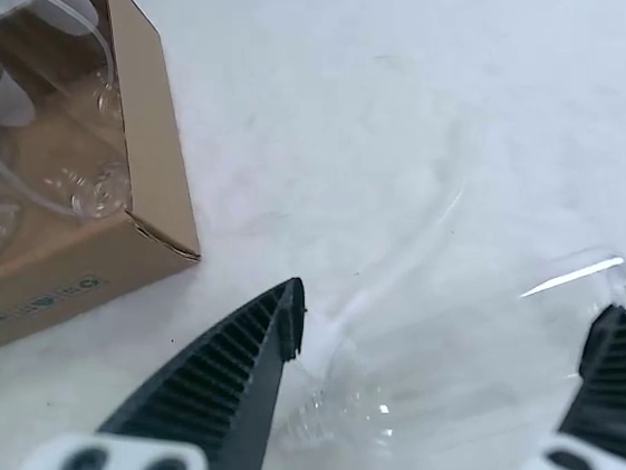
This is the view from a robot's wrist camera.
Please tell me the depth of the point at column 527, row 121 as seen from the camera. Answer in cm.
21.1 centimeters
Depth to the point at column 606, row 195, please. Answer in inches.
7.5 inches
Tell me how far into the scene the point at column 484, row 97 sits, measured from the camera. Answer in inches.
8.7 inches
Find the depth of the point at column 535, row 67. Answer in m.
0.220 meters
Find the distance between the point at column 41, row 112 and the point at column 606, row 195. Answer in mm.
301 millimeters
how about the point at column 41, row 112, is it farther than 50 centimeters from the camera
no
